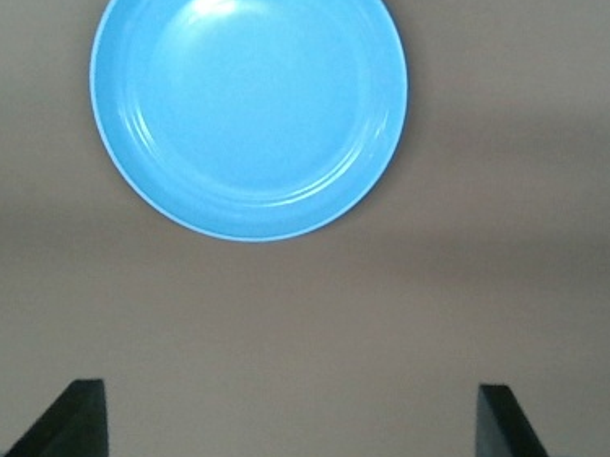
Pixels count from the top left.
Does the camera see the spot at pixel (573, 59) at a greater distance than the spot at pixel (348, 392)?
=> No
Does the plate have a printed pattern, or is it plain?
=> Plain, with no printed pattern
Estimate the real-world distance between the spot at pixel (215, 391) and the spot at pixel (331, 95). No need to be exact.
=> 24 centimeters
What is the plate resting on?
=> A plain greyish-brown surface
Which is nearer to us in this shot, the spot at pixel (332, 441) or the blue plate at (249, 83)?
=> The blue plate at (249, 83)
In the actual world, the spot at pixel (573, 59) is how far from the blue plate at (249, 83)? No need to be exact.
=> 21 centimeters
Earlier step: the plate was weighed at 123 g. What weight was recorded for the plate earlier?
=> The plate's recorded weight was 123 g.
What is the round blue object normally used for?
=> It is a plate, normally used for serving or eating food.
